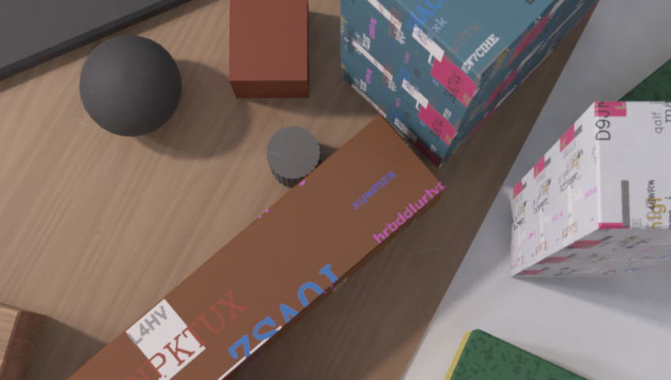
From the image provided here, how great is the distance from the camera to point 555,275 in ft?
1.690

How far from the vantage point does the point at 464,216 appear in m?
0.526

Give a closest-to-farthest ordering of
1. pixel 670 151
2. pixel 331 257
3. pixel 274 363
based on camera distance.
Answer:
1. pixel 670 151
2. pixel 331 257
3. pixel 274 363

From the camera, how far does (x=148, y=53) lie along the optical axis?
49.9 cm

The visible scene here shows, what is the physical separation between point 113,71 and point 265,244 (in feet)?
0.306

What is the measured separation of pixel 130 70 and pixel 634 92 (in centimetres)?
20.8

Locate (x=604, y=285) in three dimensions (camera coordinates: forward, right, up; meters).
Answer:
(0.522, 0.116, -0.041)

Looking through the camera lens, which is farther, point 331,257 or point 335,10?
point 335,10

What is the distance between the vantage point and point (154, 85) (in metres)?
0.496

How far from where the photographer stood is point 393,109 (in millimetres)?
502

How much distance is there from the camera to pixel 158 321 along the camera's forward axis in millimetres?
481

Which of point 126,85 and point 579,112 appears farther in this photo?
point 579,112

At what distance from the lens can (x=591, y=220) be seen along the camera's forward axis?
35.2cm

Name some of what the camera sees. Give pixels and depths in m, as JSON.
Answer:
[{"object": "ball", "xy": [130, 85], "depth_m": 0.492}, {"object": "block", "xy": [269, 48], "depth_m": 0.503}]

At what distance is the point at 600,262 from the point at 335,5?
6.77 inches

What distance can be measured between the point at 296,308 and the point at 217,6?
0.478 feet

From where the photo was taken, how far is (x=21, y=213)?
527 millimetres

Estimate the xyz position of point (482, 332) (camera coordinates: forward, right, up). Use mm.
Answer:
(486, 59, -57)
